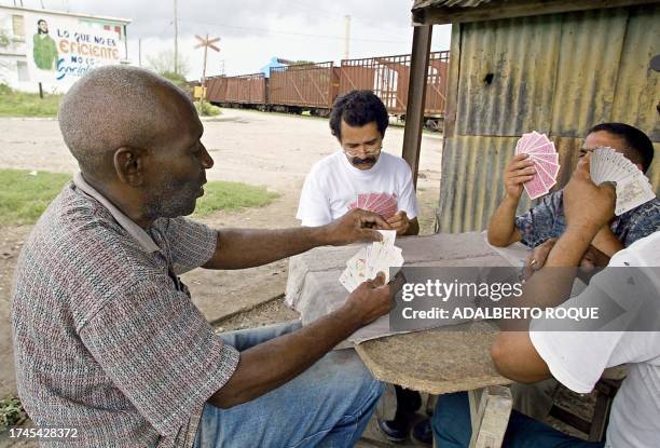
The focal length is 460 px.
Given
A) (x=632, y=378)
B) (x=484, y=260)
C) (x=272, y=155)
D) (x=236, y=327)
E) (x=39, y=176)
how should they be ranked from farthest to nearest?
(x=272, y=155)
(x=39, y=176)
(x=236, y=327)
(x=484, y=260)
(x=632, y=378)

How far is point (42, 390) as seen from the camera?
1.09m

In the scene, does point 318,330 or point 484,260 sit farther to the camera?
point 484,260

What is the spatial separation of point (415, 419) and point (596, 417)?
0.81m

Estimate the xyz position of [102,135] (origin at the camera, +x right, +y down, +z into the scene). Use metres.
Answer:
(-0.54, -0.21, 1.10)

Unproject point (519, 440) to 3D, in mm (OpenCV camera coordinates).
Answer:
(563, 645, 1376)

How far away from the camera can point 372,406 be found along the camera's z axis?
57.5 inches

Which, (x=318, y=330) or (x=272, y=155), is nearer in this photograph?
(x=318, y=330)

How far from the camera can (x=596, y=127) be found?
2.03 m

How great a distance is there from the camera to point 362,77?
1734 centimetres

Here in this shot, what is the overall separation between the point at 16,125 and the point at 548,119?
46.6 ft

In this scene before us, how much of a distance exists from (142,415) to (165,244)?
0.57m

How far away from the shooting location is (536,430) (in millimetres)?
1401

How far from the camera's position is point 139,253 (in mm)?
1122

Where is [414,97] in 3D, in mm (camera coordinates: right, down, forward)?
(715, -1066, 3906)

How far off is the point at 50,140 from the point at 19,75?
20.1 metres

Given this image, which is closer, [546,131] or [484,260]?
[484,260]

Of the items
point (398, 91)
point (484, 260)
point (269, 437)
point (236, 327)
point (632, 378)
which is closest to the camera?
point (632, 378)

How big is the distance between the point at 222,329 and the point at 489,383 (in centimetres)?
240

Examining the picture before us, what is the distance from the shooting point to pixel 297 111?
941 inches

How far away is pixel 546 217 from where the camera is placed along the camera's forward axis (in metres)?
2.14

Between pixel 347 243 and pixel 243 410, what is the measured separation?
968mm

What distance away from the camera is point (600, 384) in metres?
1.73
